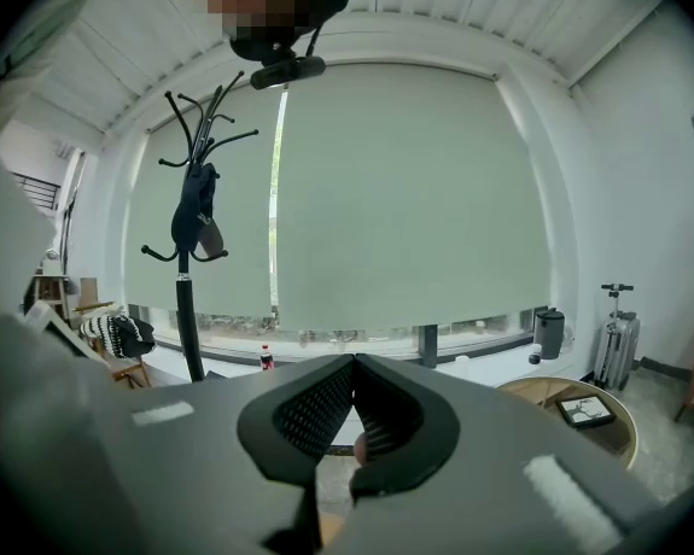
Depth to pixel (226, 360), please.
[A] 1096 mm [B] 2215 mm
A
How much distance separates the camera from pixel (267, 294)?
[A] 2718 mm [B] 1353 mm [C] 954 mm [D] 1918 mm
C
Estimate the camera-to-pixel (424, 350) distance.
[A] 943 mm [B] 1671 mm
A
